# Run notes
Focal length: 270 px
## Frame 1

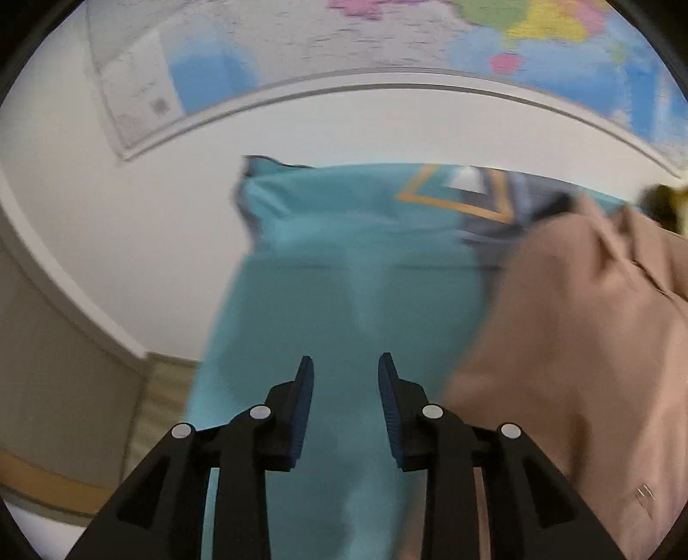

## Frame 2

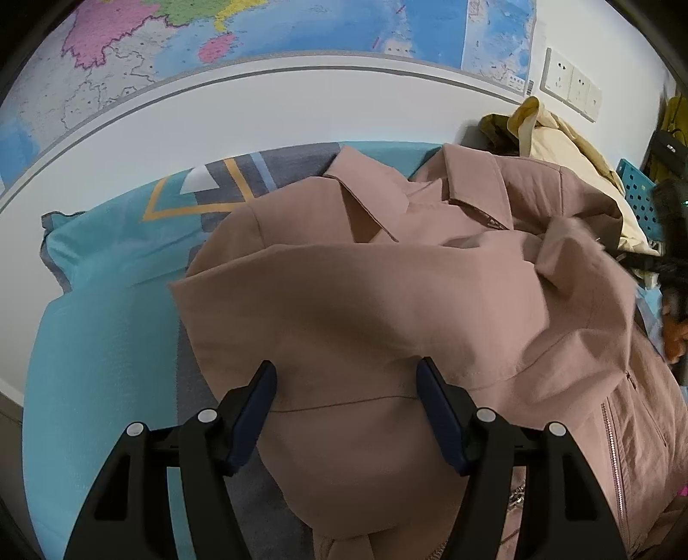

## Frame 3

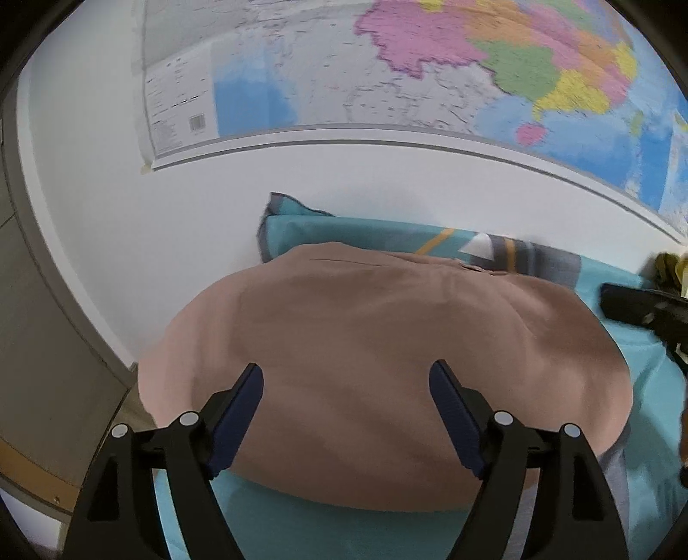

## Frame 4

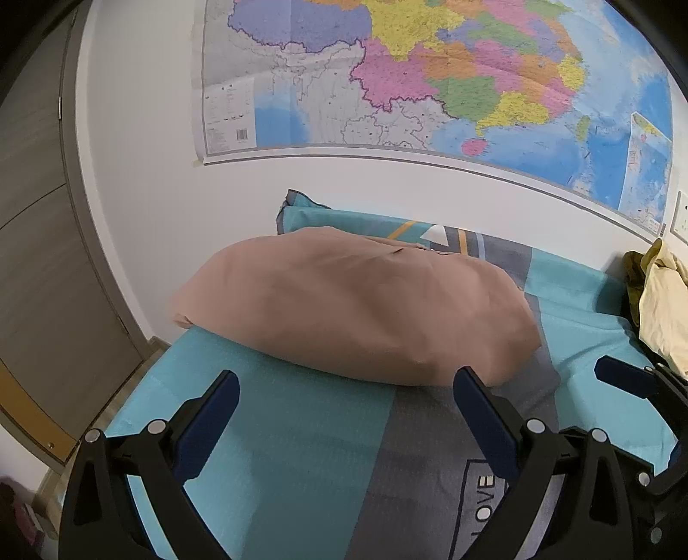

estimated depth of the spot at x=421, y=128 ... 30 centimetres.
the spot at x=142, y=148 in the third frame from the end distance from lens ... 19 centimetres.
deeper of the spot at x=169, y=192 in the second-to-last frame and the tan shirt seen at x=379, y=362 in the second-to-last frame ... The spot at x=169, y=192 in the second-to-last frame.
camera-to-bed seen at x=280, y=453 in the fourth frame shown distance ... 16 centimetres.
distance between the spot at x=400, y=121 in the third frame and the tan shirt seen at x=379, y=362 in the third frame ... 23 centimetres.
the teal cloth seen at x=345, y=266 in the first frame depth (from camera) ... 24 centimetres.
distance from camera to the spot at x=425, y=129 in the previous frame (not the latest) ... 22 centimetres.
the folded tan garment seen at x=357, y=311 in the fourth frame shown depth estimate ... 23 centimetres.
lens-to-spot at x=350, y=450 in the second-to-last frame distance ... 12 centimetres.
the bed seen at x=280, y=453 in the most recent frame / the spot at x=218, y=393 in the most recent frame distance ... 10 centimetres.
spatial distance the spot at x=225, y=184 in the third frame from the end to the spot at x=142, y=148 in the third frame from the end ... 11 centimetres.
